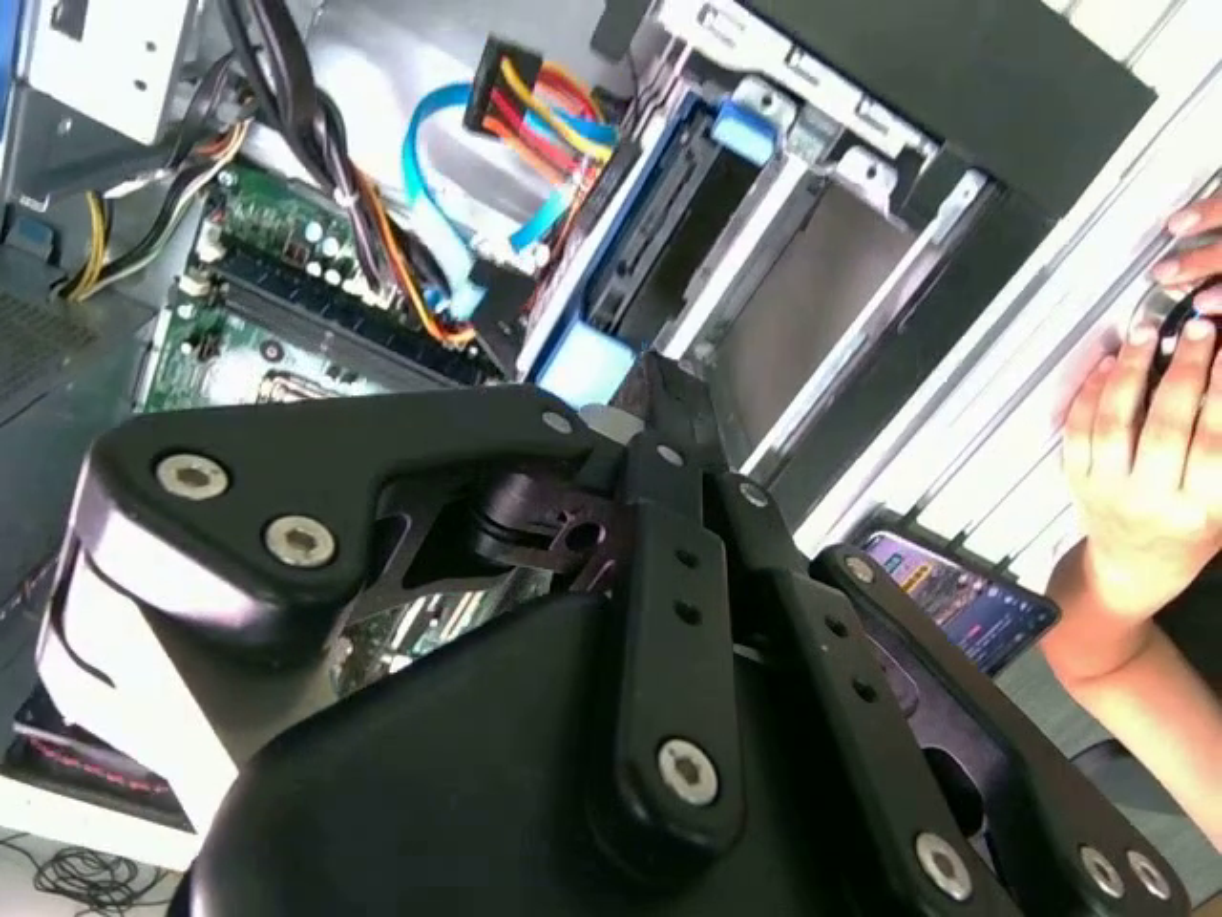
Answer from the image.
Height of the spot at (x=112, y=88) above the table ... 16.2 centimeters
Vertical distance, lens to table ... 37.5 centimeters
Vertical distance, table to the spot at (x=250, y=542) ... 32.0 centimeters
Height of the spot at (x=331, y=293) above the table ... 2.4 centimeters
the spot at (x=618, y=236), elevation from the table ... 14.6 centimeters
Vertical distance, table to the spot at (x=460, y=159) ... 0.0 centimeters
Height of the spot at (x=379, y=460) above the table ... 30.0 centimeters
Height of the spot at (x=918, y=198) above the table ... 16.8 centimeters
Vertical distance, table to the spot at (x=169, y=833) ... 16.8 centimeters
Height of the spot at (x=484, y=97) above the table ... 16.2 centimeters
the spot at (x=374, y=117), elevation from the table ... 0.0 centimeters
